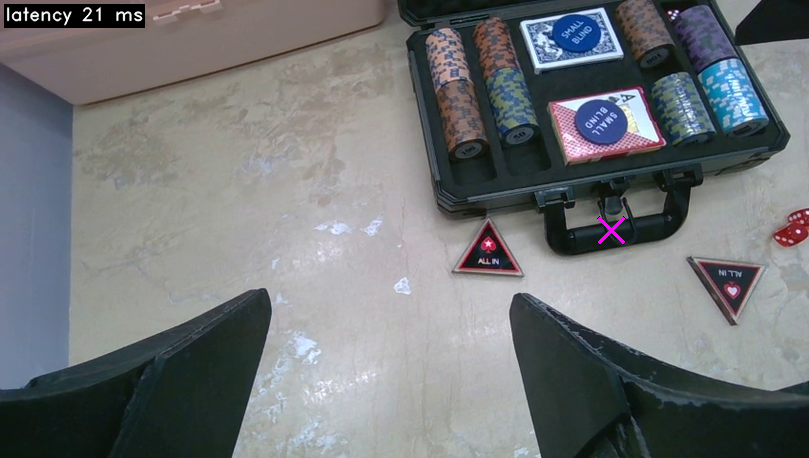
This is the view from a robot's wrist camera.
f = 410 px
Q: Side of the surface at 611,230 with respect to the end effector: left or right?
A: right
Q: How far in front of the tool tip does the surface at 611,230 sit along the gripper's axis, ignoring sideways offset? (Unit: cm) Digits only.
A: 17.9
